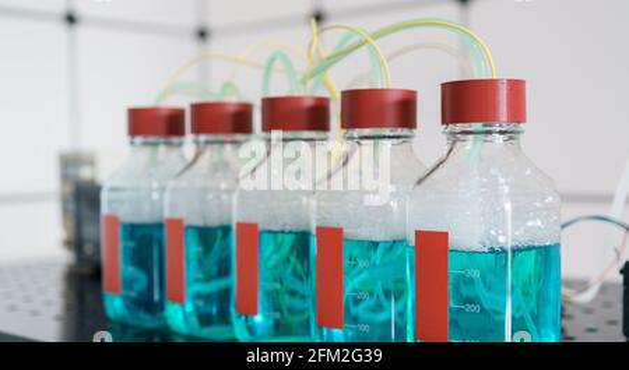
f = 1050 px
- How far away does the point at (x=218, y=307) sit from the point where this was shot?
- Roughly 82 centimeters from the viewpoint.
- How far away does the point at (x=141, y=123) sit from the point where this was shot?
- Roughly 89 centimeters from the viewpoint.
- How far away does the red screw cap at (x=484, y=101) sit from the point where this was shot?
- Roughly 66 centimeters from the viewpoint.
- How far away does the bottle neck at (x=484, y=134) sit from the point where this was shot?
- Roughly 68 centimeters from the viewpoint.
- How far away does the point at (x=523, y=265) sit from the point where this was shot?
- Roughly 67 centimeters from the viewpoint.
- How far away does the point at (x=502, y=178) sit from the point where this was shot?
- Roughly 68 centimeters from the viewpoint.
